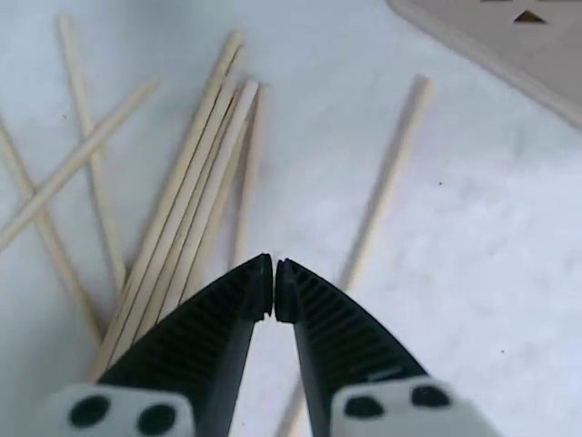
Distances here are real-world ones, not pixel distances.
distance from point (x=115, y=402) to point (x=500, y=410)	16.9 cm
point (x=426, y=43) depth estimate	19.4 cm
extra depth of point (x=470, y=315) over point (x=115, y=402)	10.9 cm
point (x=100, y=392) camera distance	7.5 cm
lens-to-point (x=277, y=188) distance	18.8 cm
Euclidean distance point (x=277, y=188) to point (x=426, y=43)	9.7 cm
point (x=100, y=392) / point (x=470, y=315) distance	15.8 cm
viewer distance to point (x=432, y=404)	7.3 cm
